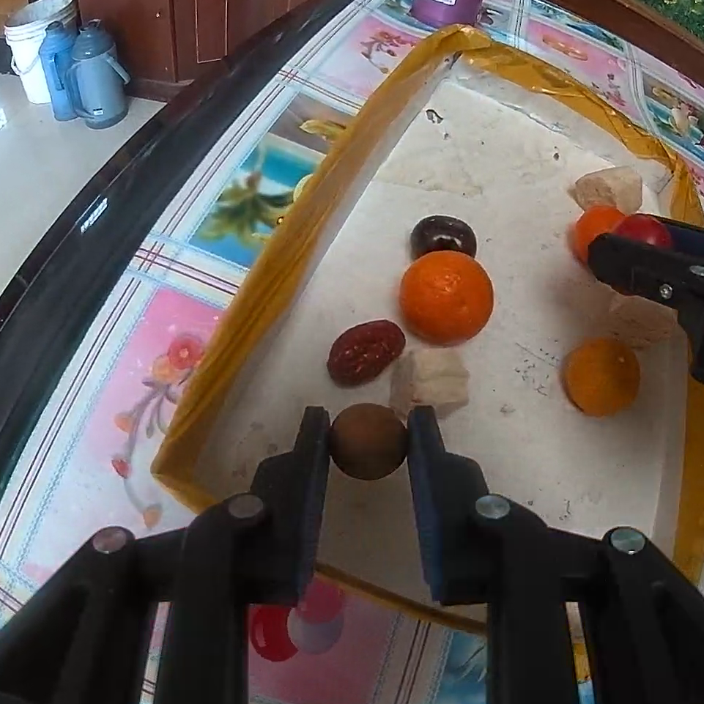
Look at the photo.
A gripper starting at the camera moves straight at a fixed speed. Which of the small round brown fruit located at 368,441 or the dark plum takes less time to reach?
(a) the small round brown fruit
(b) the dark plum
(a) the small round brown fruit
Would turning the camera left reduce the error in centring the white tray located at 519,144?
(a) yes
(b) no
(b) no
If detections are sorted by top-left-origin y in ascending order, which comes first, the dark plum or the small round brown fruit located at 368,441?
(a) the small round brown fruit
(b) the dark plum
(b) the dark plum
